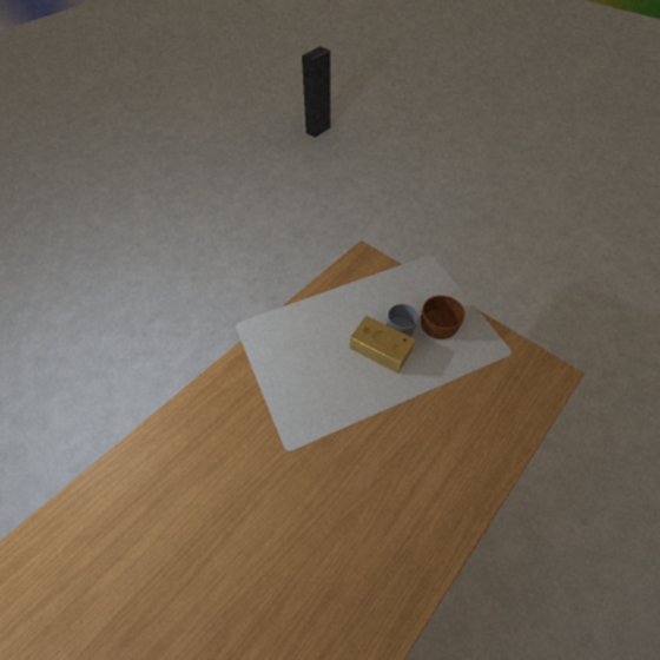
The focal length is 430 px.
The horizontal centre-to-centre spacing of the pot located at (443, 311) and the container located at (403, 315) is 10.3cm.
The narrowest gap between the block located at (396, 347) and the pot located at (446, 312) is 5.9cm.
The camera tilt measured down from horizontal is 55°.
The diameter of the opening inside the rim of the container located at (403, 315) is 7.2cm.
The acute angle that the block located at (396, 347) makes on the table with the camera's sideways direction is 32°.
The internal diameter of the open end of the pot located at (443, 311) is 9.9cm.
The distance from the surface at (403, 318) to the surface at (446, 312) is 11.5cm.
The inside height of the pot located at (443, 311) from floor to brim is 5.1cm.
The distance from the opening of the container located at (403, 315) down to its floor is 5.2cm.
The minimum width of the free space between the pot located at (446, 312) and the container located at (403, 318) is 1.3cm.
